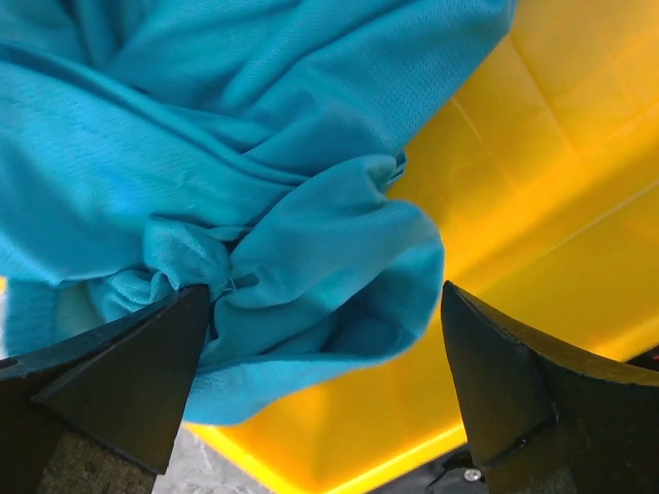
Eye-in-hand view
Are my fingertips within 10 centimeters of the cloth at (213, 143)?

Yes

